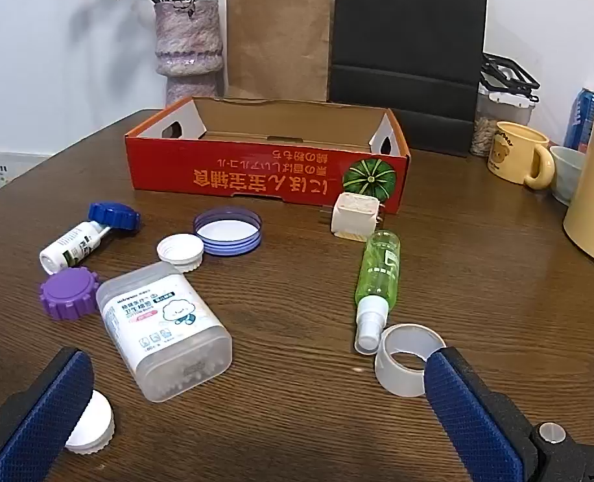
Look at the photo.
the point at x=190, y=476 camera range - 0.18 m
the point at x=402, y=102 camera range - 0.62 m
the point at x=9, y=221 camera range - 0.39 m
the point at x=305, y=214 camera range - 0.43 m
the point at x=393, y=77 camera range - 0.61 m
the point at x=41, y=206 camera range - 0.42 m
